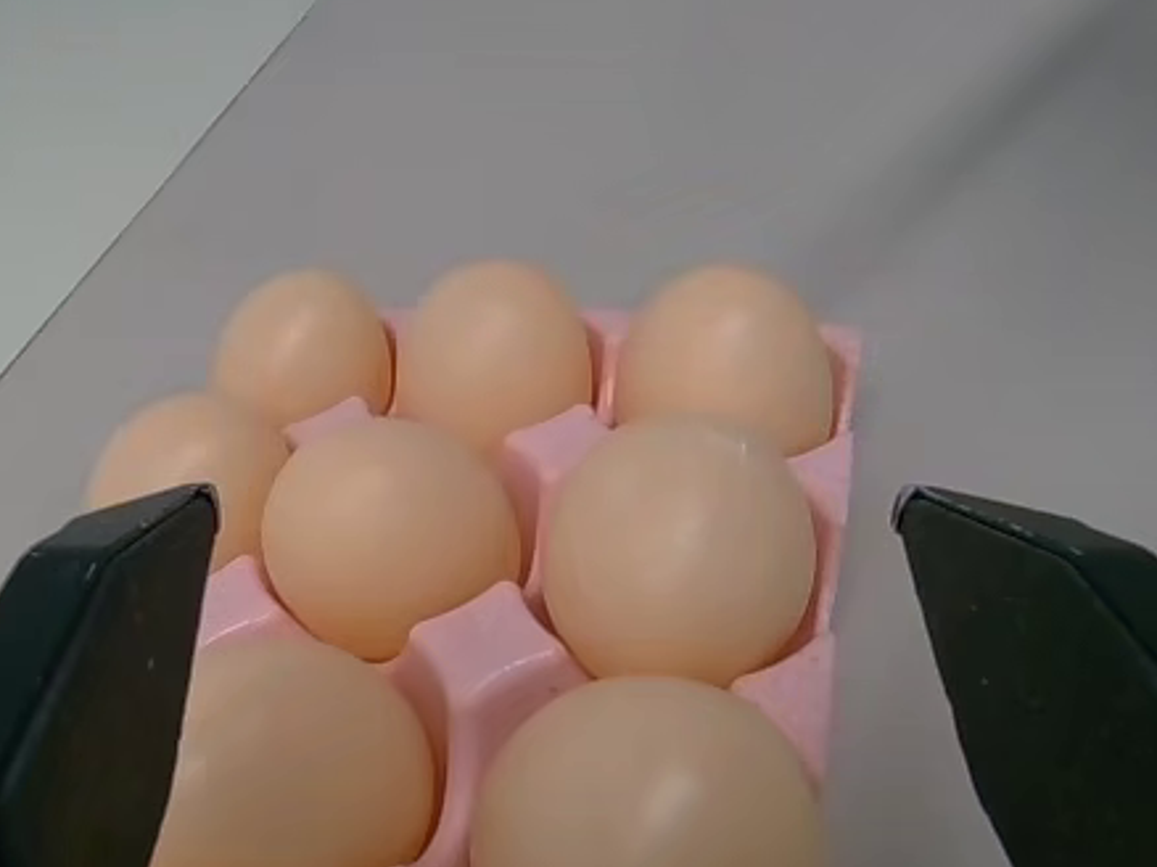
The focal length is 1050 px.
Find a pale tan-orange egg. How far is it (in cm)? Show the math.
Position in the image: (645, 828)
Opposite edges: (471, 852), (820, 852)
Span in pixels = 820 - 471 = 349 px
Physical span ≈ 3.9 cm
Distance from the camera = focal length × physical span / span in pixels = 1050 × 3.9 / 349 = 11.7 cm
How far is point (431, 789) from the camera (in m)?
0.137
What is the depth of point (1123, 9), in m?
0.324
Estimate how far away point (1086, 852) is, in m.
0.074
